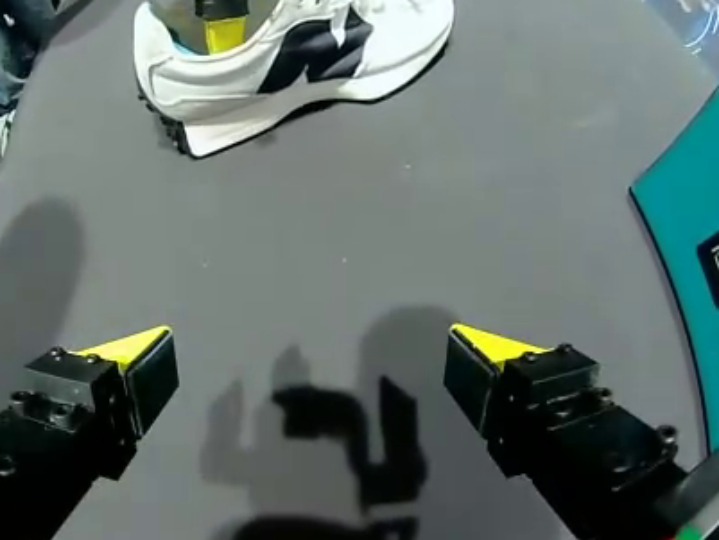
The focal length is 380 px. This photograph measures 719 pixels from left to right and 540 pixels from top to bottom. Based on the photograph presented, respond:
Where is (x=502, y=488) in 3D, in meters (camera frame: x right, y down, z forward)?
(0.098, 0.150, 0.212)

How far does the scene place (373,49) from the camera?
261mm

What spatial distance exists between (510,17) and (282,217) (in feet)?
1.151

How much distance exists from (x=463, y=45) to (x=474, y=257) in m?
0.224

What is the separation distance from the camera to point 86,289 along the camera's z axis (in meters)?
0.244

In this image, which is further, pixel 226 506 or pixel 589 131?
pixel 589 131

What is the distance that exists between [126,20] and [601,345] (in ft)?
2.036

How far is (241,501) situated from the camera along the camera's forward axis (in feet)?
0.679

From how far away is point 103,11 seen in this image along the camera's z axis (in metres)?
0.356

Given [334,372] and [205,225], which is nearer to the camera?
[334,372]

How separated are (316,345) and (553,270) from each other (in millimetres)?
176

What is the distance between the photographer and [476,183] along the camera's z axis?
27.8cm

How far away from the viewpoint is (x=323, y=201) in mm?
271

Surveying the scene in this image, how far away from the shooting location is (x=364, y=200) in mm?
272

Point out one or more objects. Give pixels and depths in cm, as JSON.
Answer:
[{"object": "shoe", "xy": [305, 54], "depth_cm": 23.7}]

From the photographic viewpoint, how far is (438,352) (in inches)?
9.49

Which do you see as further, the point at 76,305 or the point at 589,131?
the point at 589,131

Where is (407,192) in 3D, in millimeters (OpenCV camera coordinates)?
(36, -56, 275)
